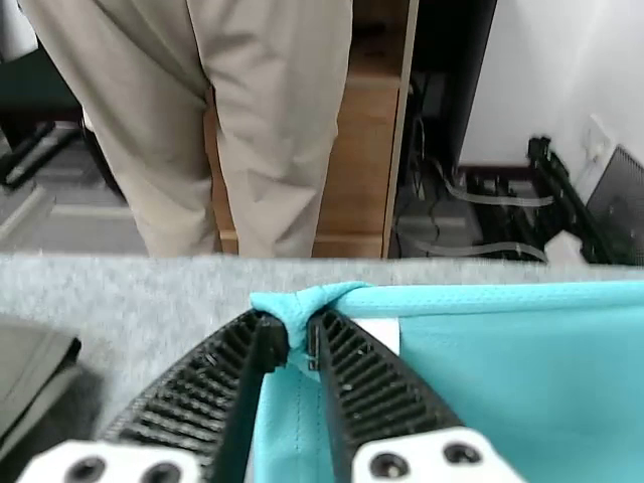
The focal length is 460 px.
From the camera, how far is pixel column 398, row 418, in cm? 8.5cm
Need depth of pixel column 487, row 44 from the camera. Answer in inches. 37.8in
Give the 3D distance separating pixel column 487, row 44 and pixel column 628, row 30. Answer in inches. 9.8in
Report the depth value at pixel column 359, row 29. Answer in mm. 807mm
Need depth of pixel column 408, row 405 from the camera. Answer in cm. 8.8cm
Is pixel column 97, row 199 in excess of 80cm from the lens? Yes
